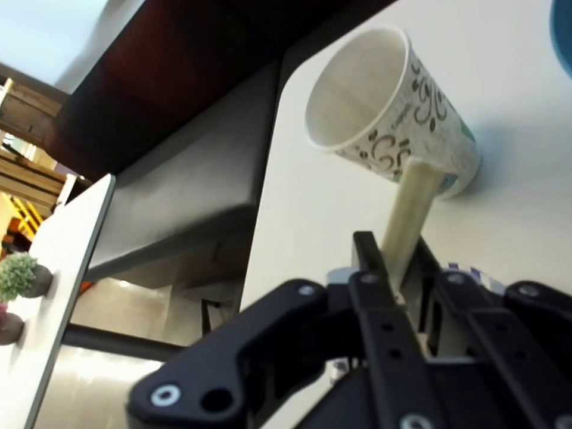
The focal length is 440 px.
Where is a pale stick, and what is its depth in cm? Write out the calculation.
Pixel: (413, 208)
Edge pixels: (388, 220), (420, 233)
Size in the image = √((420 - 388)² + (233 - 220)²) = 35 px
Physical size ≈ 1.1 cm
Depth = focal length · physical size / size in the image = 440 · 1.1 / 35 = 13.8 cm
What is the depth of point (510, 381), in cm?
8.1
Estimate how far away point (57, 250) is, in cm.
125.2
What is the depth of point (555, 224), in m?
0.270
